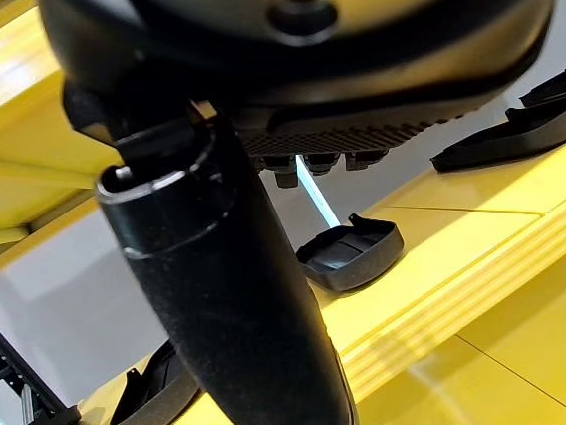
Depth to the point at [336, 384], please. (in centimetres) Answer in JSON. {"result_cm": 8}
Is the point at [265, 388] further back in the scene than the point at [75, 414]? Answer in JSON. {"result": false}
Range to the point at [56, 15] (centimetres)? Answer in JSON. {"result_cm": 5}
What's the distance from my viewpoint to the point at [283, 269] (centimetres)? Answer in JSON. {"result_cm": 7}
